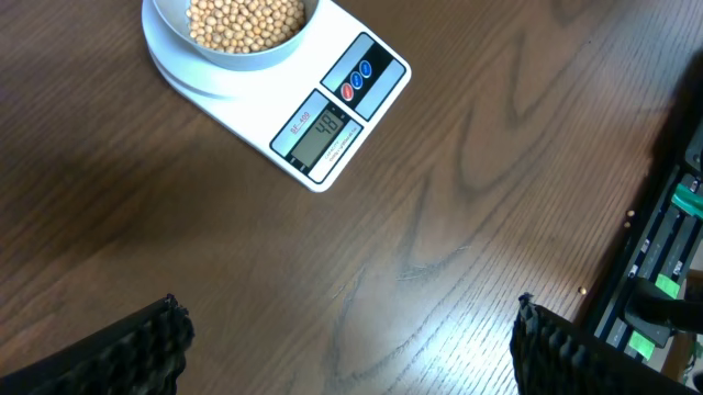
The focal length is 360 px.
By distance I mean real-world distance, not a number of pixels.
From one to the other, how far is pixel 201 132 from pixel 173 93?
0.043 m

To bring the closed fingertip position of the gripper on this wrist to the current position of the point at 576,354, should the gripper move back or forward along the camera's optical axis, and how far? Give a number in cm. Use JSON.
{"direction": "back", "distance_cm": 2.1}

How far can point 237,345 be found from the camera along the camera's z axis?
29.0 centimetres

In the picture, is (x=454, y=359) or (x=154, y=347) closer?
(x=154, y=347)

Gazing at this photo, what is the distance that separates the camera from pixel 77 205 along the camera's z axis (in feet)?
0.942

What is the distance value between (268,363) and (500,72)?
0.356 meters

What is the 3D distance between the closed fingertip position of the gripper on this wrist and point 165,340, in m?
0.047

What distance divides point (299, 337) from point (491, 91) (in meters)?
0.301

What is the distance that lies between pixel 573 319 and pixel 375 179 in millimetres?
235

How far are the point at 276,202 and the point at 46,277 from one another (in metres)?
0.185

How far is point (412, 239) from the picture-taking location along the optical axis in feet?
1.074

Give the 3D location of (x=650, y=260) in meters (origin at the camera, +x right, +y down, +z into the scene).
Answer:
(0.288, 0.061, 0.343)

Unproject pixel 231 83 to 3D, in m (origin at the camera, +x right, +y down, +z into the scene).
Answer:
(-0.099, -0.092, 0.286)

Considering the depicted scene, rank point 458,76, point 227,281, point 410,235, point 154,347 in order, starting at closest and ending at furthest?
point 154,347
point 227,281
point 410,235
point 458,76

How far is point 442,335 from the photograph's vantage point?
1.043ft

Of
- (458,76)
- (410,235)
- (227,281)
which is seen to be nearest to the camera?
(227,281)

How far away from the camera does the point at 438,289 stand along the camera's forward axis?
32.4 cm

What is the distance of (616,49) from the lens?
400 millimetres

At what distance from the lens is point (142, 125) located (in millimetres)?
305

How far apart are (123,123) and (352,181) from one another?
0.203m

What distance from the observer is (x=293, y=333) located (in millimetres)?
298

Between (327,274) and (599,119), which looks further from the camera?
(599,119)

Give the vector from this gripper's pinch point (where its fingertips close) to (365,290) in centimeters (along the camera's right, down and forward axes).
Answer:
(1.1, 4.7, 21.8)

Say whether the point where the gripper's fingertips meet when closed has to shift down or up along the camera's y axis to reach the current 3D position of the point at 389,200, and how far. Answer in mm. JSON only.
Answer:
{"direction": "up", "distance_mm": 32}

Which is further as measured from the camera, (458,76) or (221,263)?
(458,76)

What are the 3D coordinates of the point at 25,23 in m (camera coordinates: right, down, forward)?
(-0.281, -0.150, 0.304)

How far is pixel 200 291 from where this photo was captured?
292mm
